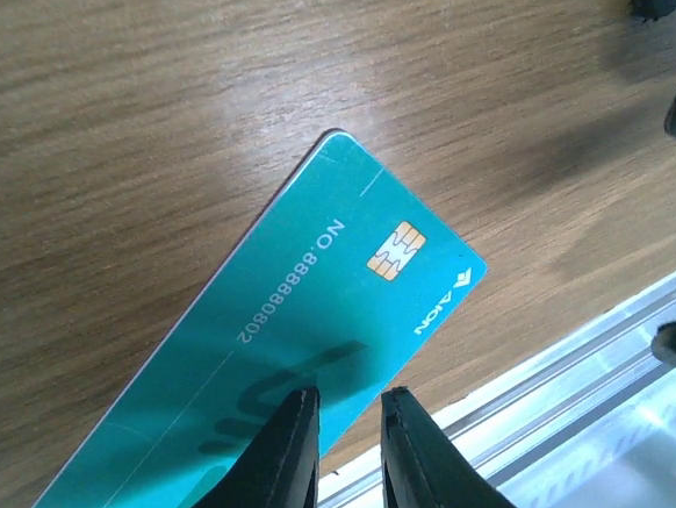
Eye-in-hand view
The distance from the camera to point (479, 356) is 12.1 cm.
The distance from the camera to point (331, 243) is 7.8 cm.
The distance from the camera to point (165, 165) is 5.9 cm.
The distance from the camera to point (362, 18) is 6.1 cm.
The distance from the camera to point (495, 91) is 7.8 cm.
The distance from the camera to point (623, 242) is 12.5 cm.
